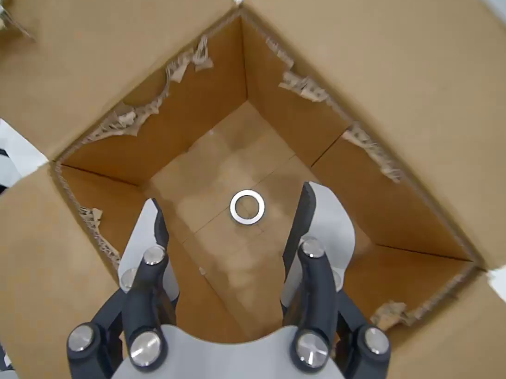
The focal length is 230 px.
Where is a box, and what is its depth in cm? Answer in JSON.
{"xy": [358, 72], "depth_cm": 18.0}
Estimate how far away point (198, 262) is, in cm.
34.0
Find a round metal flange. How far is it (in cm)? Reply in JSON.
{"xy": [253, 194], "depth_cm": 33.8}
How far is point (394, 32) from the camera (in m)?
0.172
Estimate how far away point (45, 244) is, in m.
0.188
